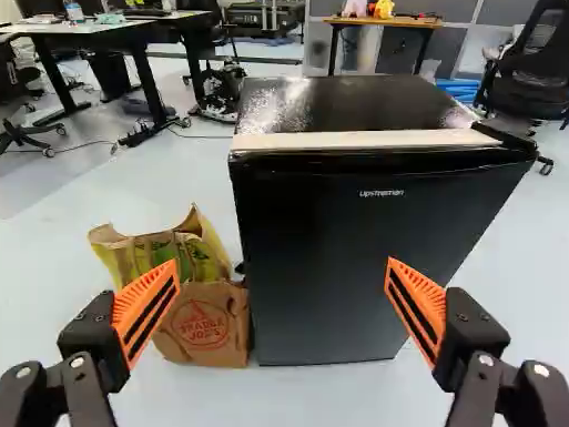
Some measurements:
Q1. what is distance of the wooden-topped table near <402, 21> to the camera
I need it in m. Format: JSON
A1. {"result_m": 2.222}

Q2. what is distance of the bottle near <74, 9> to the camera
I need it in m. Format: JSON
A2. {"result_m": 1.552}

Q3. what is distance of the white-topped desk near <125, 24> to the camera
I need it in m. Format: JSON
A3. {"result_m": 1.424}

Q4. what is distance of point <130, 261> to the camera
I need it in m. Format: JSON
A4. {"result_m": 0.985}

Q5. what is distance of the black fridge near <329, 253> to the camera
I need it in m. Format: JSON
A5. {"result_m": 0.501}

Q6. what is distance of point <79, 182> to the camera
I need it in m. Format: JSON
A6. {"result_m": 1.678}

